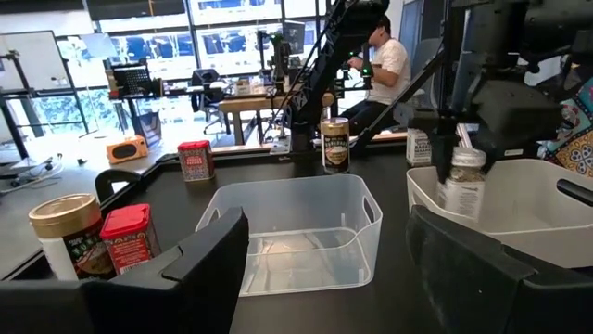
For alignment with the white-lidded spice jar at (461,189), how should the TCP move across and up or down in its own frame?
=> 16.5 cm right, 7.3 cm down
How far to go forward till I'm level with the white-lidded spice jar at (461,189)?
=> 20.1 cm
